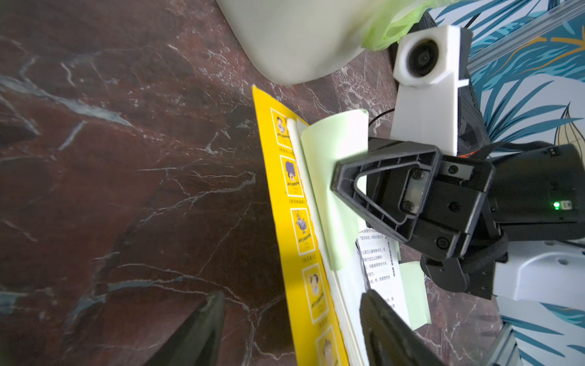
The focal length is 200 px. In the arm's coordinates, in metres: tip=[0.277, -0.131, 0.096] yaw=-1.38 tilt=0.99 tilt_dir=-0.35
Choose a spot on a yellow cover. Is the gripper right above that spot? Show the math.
Yellow cover: at (320, 348)
Spot straight below the gripper: (291, 298)
Gap right in the picture ≈ 0.011 m
Gap up in the picture ≈ -0.019 m
Picture right, in the arm's axes = (cos(yaw), sin(yaw)) = (cos(-1.38), sin(-1.38)) = (0.190, -0.982)
Picture up, in the arm's axes = (-sin(yaw), cos(yaw)) = (0.982, 0.190)
Move = gap right × picture right + gap up × picture up = 0.011 × (0.190, -0.982) + (-0.019) × (0.982, 0.190) = (-0.017, -0.014) m
New position = tip + move = (0.277, -0.131) + (-0.017, -0.014) = (0.260, -0.145) m
Distance to move = √((-0.017)² + (-0.014)²) = 0.022 m
Lined up (within 0.02 m)? 0.022 ≥ 0.02, so no
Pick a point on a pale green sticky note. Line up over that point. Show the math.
Pale green sticky note: at (411, 272)
Spot straight below the gripper: (291, 298)
Gap right in the picture ≈ 0.263 m
Gap up in the picture ≈ -0.003 m
Picture right, in the arm's axes = (cos(yaw), sin(yaw)) = (cos(-1.38), sin(-1.38)) = (0.190, -0.982)
Picture up, in the arm's axes = (-sin(yaw), cos(yaw)) = (0.982, 0.190)
Move = gap right × picture right + gap up × picture up = 0.263 × (0.190, -0.982) + (-0.003) × (0.982, 0.190) = (0.047, -0.259) m
New position = tip + move = (0.277, -0.131) + (0.047, -0.259) = (0.324, -0.390) m
Distance to move = √(0.047² + (-0.259)²) = 0.263 m
Lined up before moving (within 0.02 m)? 0.263 ≥ 0.02, so no
